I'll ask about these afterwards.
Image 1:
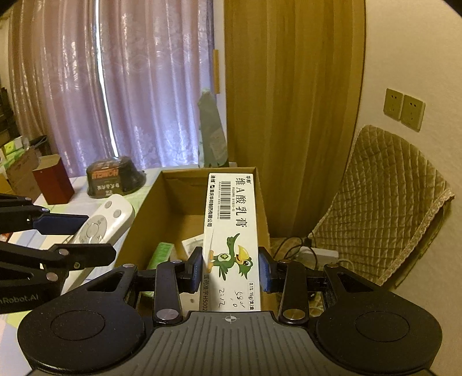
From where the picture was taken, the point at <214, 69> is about 879 mm away.
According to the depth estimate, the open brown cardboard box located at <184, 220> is 510 mm from the camera.
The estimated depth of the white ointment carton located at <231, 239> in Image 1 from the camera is 133 mm.
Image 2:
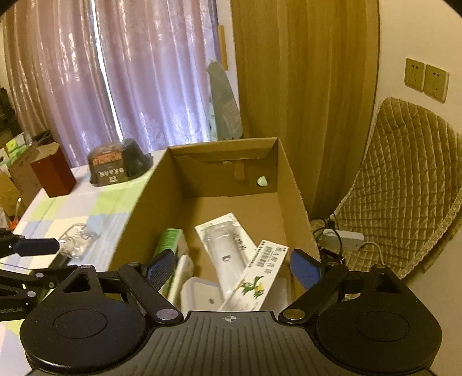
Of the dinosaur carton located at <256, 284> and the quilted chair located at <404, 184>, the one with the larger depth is the quilted chair.
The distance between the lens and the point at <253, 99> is 591 mm.
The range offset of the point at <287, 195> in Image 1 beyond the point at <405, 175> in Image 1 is 441 mm.
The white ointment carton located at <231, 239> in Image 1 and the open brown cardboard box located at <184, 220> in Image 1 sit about 393 mm from each other.
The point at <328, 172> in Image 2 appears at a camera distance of 787 mm.
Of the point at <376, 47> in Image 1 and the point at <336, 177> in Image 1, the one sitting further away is the point at <336, 177> in Image 1.
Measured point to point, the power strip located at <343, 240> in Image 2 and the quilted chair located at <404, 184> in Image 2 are 284 mm apart.
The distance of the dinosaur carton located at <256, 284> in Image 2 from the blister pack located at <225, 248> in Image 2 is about 86 mm.
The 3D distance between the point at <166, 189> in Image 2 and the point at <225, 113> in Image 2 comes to 214 mm.
